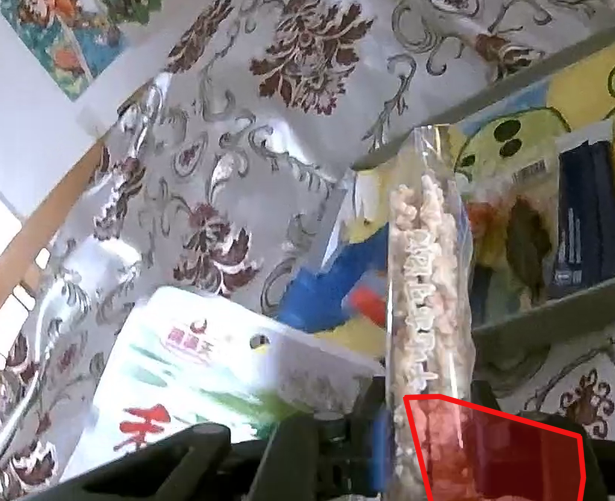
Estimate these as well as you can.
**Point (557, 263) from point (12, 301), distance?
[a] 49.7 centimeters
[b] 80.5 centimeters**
[b]

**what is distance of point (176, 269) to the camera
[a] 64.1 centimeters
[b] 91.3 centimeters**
[a]

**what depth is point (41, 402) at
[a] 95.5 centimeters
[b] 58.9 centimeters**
[b]

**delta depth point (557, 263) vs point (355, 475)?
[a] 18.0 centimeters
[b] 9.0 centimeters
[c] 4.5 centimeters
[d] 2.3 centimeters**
[a]

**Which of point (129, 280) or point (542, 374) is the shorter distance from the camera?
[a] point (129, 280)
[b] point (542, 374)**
[b]

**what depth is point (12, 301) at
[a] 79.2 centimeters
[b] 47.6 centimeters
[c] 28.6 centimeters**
[a]

